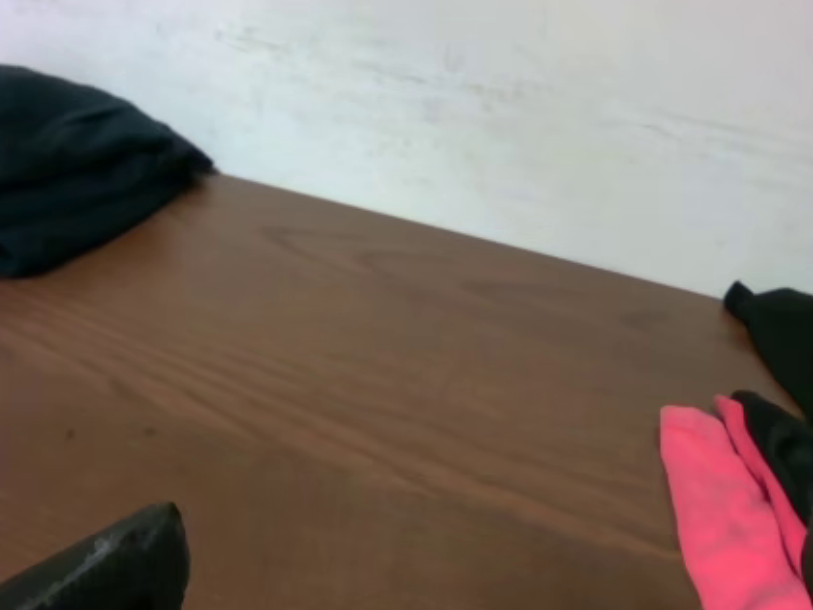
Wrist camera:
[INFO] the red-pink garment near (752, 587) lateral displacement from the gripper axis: Right: 0.125 metres
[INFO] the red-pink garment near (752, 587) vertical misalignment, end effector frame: Down: 0.169 metres
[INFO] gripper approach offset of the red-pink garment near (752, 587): 0.149 metres
